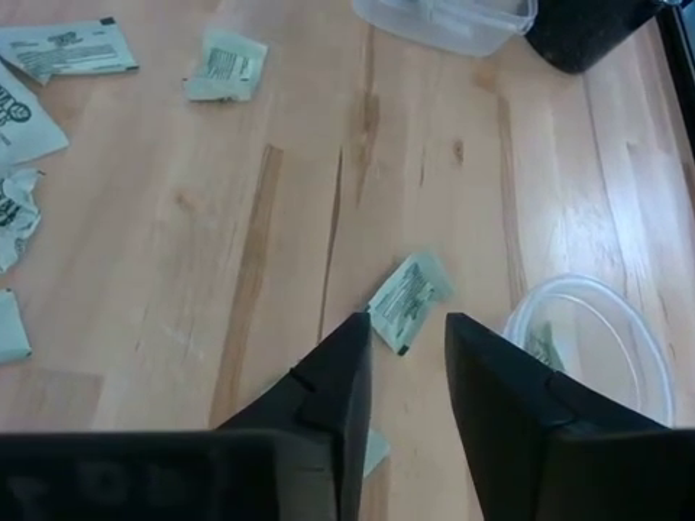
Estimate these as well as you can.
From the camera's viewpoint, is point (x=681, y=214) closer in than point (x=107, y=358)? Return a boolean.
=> false
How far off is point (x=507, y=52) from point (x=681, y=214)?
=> approximately 0.209 meters
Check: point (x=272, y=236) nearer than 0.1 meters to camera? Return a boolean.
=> false
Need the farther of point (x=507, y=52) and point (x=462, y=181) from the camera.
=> point (x=507, y=52)
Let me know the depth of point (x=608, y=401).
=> approximately 0.064 meters
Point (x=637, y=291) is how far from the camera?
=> approximately 0.338 meters
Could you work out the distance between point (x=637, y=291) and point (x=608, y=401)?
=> approximately 0.328 meters
